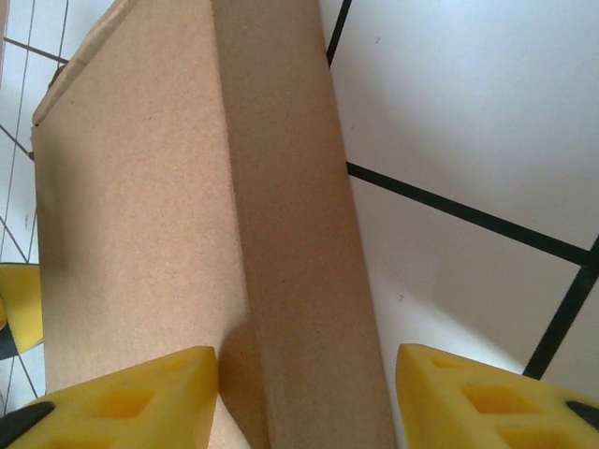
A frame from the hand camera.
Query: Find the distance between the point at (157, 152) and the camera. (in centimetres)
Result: roughly 11.6 cm
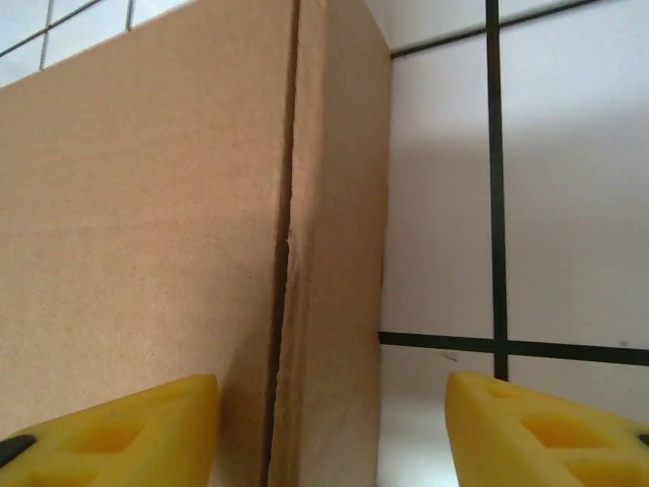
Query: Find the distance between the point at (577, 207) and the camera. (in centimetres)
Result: roughly 10.8 cm
